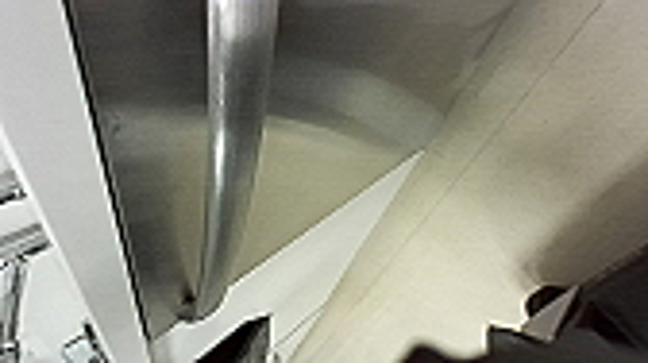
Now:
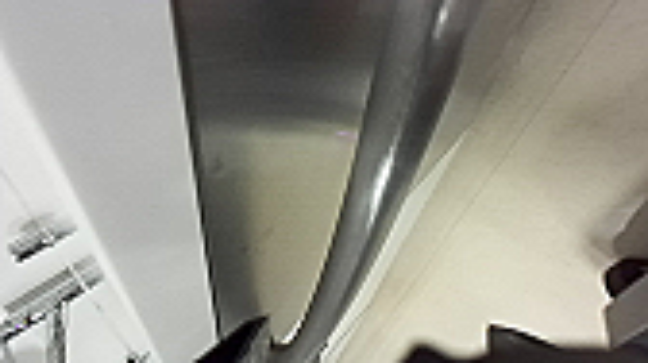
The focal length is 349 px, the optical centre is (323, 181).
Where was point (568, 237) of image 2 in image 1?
[505, 261]
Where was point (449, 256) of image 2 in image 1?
[401, 267]
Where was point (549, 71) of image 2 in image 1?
[500, 107]
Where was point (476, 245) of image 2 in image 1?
[426, 259]
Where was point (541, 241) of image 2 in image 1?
[482, 262]
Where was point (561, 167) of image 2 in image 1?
[503, 196]
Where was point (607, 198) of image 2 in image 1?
[539, 230]
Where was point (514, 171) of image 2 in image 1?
[464, 194]
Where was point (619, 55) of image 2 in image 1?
[557, 102]
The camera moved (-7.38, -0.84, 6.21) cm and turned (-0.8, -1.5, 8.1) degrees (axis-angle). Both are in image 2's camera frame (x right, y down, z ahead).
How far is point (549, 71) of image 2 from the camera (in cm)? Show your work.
In image 1: (500, 107)
Lens distortion: small
With the camera's turn undone = (500, 107) rotated by (0.8, 1.5, -8.1) degrees = (499, 76)
Shift in x = 499 - 549 = -50 px
Pixels from centre = 499 - 323 = 176 px
Depth = (focal length × move right - pixels from centre × move ahead) / shift = (349 × (-7.38) - 176 × 6.21) / (-50) = (-2575.62 - 1092.96) / (-50) = -3668.58 / (-50) = 73.4 cm
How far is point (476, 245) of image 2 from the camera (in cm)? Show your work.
In image 1: (426, 259)
Lens distortion: small
With the camera's turn undone = (426, 259) rotated by (0.8, 1.5, -8.1) degrees = (445, 239)
Shift in x = 445 - 476 = -31 px
Pixels from centre = 445 - 323 = 122 px
Depth = (focal length × move right - pixels from centre × move ahead) / shift = (349 × (-7.38) - 122 × 6.21) / (-31) = (-2575.62 - 757.62) / (-31) = -3333.24 / (-31) = 107.5 cm
